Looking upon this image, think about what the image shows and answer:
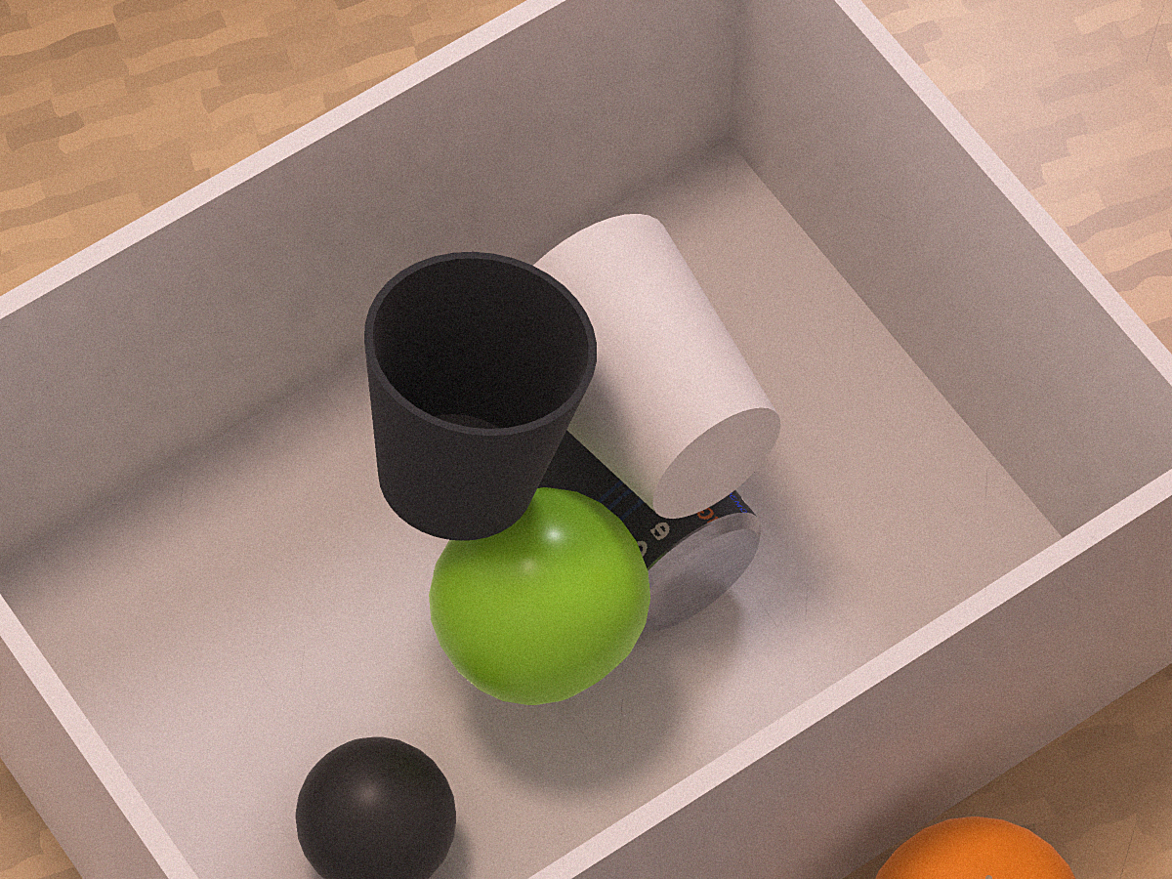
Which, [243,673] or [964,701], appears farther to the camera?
[243,673]

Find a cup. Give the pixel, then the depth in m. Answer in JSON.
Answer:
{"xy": [472, 374], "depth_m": 1.476}

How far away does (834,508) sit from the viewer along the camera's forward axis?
1.595 m

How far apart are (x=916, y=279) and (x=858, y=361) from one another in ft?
0.194

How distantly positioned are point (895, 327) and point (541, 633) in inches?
9.76

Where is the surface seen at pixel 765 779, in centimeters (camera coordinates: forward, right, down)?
(138.1, 6.1, 11.6)

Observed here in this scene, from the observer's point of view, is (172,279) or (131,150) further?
(131,150)

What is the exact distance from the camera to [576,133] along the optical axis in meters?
1.594

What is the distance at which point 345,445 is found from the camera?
5.272 ft

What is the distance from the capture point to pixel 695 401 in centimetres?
145.8

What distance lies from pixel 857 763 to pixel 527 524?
149 mm

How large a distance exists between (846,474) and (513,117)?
0.644ft

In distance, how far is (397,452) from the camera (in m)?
1.424

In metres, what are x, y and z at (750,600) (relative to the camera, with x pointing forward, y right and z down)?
(1.576, 0.064, 0.063)

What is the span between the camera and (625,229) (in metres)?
1.490

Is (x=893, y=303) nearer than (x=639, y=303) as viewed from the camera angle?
No

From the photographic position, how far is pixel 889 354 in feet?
5.347

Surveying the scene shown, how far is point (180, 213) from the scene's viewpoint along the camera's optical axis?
146.2 centimetres
